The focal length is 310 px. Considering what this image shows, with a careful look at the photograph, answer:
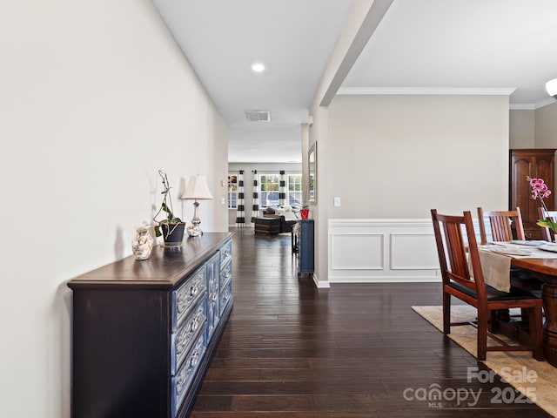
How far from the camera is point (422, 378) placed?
6.53 ft

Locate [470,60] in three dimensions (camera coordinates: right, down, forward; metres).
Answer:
(2.17, -1.68, 3.49)

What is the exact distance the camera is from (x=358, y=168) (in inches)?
171

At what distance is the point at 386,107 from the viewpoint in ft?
14.3

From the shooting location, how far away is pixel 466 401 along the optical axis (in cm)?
178

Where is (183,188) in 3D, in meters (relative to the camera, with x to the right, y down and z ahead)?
(-0.97, -0.21, 3.13)

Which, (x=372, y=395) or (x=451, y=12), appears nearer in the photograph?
(x=372, y=395)

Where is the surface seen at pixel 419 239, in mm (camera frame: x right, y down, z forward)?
(1983, 433, 4328)

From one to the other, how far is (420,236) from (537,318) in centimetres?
218

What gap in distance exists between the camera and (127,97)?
1.90 metres

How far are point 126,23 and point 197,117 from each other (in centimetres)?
179

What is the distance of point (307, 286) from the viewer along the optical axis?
4.11 metres

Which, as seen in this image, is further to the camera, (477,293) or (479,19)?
(479,19)

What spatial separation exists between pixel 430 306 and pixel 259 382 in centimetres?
222

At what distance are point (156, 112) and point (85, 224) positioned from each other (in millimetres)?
1215

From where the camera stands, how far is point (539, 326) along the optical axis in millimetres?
2188

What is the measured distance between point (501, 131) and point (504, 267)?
3062 millimetres

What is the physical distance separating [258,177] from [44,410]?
11836 mm

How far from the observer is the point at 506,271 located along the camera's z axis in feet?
7.13

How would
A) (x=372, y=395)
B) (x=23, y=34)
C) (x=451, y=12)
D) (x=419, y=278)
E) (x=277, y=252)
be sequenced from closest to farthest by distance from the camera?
1. (x=23, y=34)
2. (x=372, y=395)
3. (x=451, y=12)
4. (x=419, y=278)
5. (x=277, y=252)

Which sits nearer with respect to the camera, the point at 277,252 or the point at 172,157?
the point at 172,157

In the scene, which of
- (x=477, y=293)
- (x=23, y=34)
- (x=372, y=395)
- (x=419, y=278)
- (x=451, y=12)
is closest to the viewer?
(x=23, y=34)

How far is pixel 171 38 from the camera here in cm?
277
